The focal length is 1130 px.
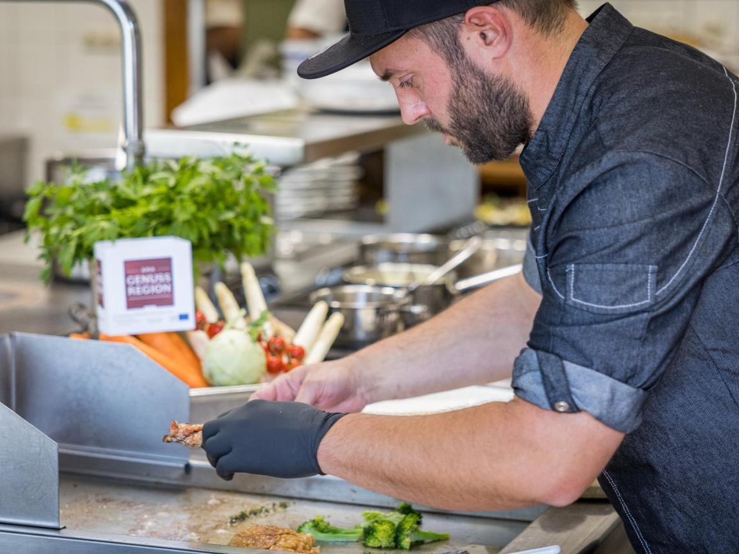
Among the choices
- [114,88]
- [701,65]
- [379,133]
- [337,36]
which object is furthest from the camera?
[114,88]

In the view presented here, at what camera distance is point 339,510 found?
1664mm

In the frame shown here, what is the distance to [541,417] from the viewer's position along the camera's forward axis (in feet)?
3.89

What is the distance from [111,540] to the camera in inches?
52.1

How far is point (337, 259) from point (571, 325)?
210cm

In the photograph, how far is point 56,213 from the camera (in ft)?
6.90

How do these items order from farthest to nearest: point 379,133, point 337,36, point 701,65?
point 337,36, point 379,133, point 701,65

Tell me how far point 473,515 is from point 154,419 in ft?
1.65

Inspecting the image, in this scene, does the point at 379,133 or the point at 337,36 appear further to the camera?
the point at 337,36

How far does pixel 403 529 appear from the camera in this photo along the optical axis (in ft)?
4.95

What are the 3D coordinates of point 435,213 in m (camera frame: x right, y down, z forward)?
(0.21, -0.21, 3.69)

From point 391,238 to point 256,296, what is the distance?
2.93 ft

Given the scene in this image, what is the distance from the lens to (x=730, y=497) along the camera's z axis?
53.4 inches

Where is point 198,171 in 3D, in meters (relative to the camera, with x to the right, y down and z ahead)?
(-0.32, -0.19, 2.09)

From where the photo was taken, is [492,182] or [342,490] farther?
[492,182]

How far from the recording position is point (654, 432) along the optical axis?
136 cm

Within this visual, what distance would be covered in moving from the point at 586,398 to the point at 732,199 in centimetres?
27

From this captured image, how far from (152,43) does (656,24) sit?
245cm

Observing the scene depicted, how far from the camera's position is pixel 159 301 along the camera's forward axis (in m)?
1.93

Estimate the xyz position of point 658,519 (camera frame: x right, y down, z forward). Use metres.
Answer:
(0.36, 0.31, 1.43)

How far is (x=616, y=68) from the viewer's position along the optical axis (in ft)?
4.25

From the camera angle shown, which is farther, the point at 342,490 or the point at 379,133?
the point at 379,133

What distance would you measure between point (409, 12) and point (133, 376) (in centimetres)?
73
